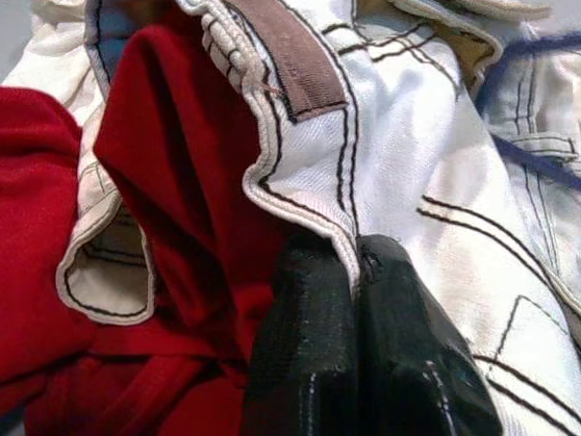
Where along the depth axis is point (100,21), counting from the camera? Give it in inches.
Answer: 4.2 inches
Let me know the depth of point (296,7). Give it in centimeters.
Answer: 10.3 centimeters
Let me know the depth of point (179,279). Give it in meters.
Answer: 0.125 meters
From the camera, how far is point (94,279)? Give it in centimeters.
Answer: 14.9 centimeters
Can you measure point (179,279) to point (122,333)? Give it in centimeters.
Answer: 3.5 centimeters
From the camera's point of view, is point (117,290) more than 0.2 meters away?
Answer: No
